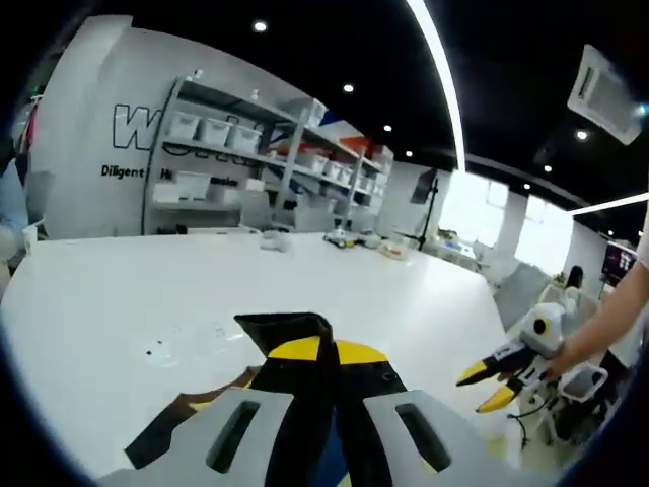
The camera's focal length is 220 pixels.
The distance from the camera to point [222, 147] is 1.6 metres.
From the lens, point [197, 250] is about 0.6 metres away.
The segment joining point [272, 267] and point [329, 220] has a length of 1.0 metres.
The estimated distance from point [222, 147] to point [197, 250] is 1.4 metres.
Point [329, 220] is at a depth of 1.6 metres.
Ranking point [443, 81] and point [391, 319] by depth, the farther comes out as point [443, 81].
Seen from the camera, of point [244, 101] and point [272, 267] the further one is point [244, 101].
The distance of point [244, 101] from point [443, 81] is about 2.1 metres.
